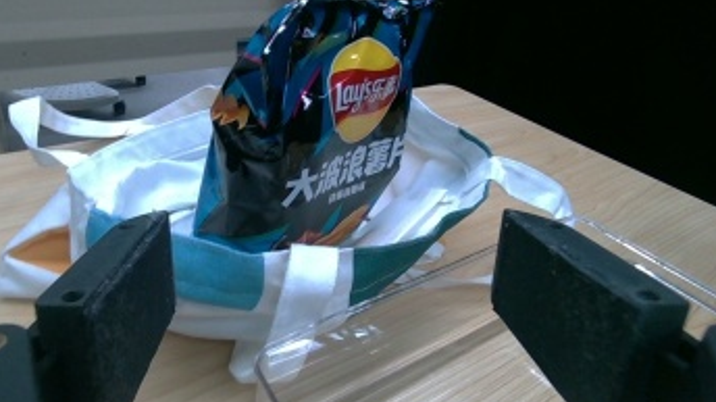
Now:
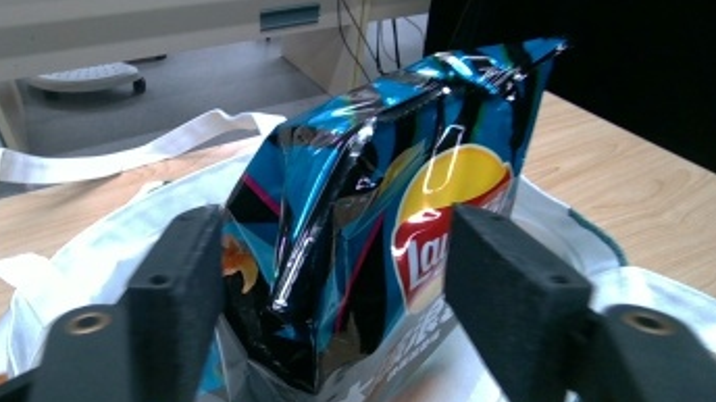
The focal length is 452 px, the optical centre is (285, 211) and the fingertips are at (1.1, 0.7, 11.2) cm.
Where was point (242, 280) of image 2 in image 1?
[238, 123]
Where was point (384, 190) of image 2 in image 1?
[320, 46]
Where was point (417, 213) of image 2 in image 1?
[342, 69]
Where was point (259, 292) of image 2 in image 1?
[250, 123]
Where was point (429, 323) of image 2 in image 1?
[356, 168]
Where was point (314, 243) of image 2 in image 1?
[275, 55]
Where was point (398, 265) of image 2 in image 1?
[331, 96]
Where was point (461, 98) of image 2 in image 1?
[365, 11]
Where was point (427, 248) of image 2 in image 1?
[347, 89]
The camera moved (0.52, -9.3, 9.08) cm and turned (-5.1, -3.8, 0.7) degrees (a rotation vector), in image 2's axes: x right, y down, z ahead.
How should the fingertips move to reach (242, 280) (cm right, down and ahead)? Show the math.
Match in image 1: (238, 123)
Lens distortion: small
With the camera's turn undone = (238, 123) rotated by (5.1, 3.8, -0.7) degrees = (266, 81)
Parallax in y = 81 − 280 = -199 px
Pixels from centre = 81 − 211 = -130 px
Depth = (focal length × move down − pixels from centre × move ahead) ÷ parallax = (452 × (-9.3) − (-130) × 9.08) ÷ (-199) = (-4203.6 − (-1180.4)) ÷ (-199) = -3023.2 ÷ (-199) = 15.2 cm
Right of the camera = (x − centre x) × depth ÷ focal length = (242 − 285) × 15.2 ÷ 452 = -1.4 cm
Down from the camera = (y − centre y) × depth ÷ focal length = (280 − 211) × 15.2 ÷ 452 = 2.3 cm
From the fingertips = (right, down, depth) − fingertips = (-1.4, 2.3, 15.2) − (1.1, 0.7, 11.2) = (-2.5, 1.6, 4.0) cm
Is that point where the fingertips would close? no
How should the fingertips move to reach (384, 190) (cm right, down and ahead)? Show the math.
Match in image 1: (320, 46)
Lens distortion: small
With the camera's turn undone = (320, 46) rotated by (5.1, 3.8, -0.7) degrees = (350, -3)
Parallax in y = -3 − 190 = -193 px
Pixels from centre = -3 − 211 = -214 px
Depth = (focal length × move down − pixels from centre × move ahead) ÷ parallax = (452 × (-9.3) − (-214) × 9.08) ÷ (-193) = (-4203.6 − (-1943.12)) ÷ (-193) = -2260.48 ÷ (-193) = 11.7 cm
Right of the camera = (x − centre x) × depth ÷ focal length = (384 − 285) × 11.7 ÷ 452 = 2.6 cm
Down from the camera = (y − centre y) × depth ÷ focal length = (190 − 211) × 11.7 ÷ 452 = -0.5 cm
From the fingertips = (right, down, depth) − fingertips = (2.6, -0.5, 11.7) − (1.1, 0.7, 11.2) = (1.5, -1.2, 0.5) cm
Is that point where the fingertips would close? maybe
